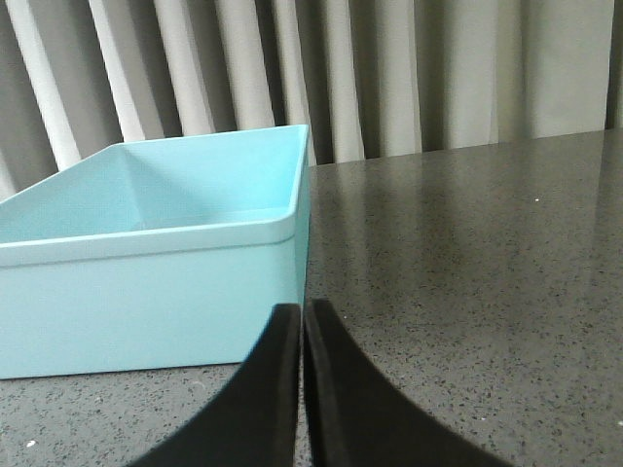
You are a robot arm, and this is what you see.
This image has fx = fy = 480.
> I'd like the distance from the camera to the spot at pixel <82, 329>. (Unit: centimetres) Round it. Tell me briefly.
The depth of the spot at pixel <82, 329> is 30 centimetres.
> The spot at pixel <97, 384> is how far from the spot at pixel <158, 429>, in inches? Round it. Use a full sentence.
The segment joining the spot at pixel <158, 429> and the spot at pixel <97, 384> has a length of 3 inches.
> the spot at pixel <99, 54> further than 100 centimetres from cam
no
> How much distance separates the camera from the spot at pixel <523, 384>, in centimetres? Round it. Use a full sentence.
Relative to the camera, the spot at pixel <523, 384> sits at a depth of 27 centimetres.
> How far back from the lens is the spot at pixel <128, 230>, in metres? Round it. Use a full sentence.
From the lens, the spot at pixel <128, 230> is about 0.57 metres away.
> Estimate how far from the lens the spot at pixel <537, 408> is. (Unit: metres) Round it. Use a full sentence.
Relative to the camera, the spot at pixel <537, 408> sits at a depth of 0.25 metres.
